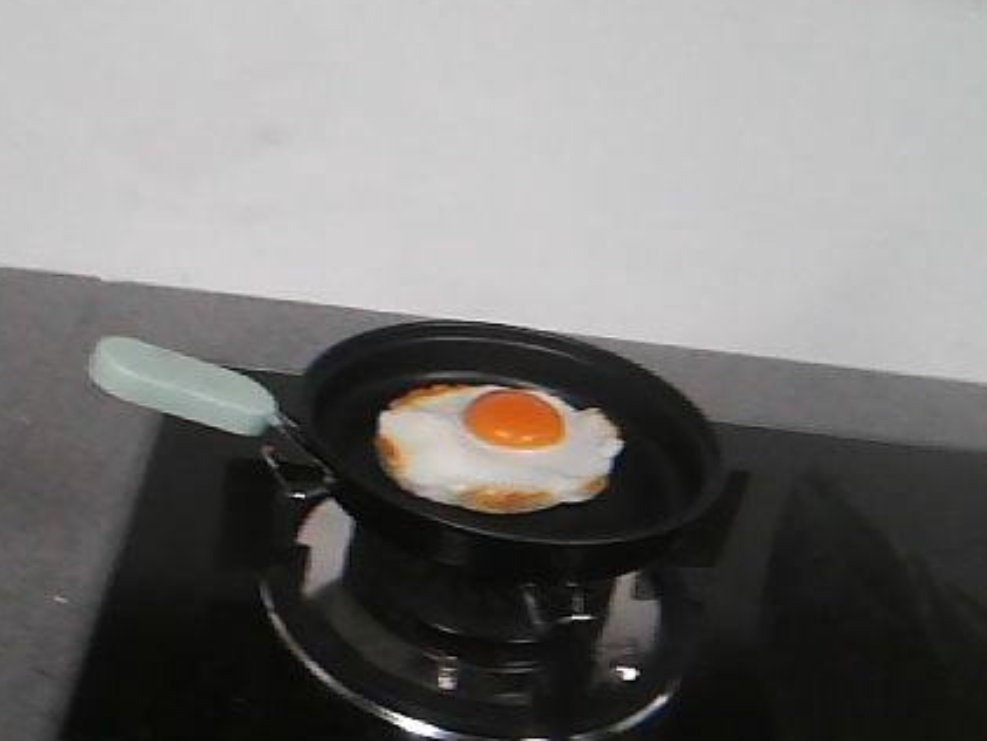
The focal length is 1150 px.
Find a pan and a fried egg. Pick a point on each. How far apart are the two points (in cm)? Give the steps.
Pan: pixel (669, 472), depth ≈ 46.0 cm
Fried egg: pixel (486, 449), depth ≈ 44.8 cm
Gap in the image plane ≈ 7.5 cm
Depth gap = 46.0 - 44.8 = 1.2 cm
Straight-line distance = sqrt(gap in the image plane^2 + depth gap^2) = sqrt(7.5^2 + 1.2^2) = 7.6 cm
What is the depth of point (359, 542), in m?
0.45
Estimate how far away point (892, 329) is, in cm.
75.1
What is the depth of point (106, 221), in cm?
69.7
